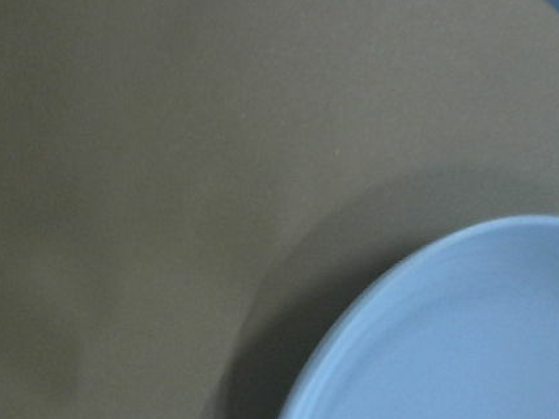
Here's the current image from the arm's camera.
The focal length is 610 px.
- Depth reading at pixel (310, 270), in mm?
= 212
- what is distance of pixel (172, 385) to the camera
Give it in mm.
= 197
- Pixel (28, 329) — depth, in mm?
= 181
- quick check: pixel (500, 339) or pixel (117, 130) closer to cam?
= pixel (117, 130)
